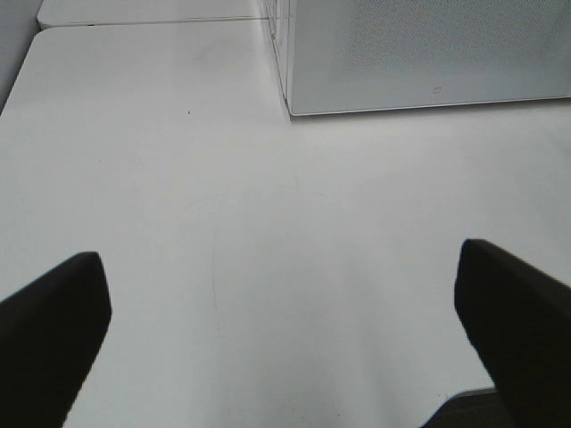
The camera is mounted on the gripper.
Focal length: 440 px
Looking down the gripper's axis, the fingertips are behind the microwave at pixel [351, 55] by 38.6 cm.
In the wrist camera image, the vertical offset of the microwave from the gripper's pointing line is 4.4 cm up.
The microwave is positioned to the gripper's right.
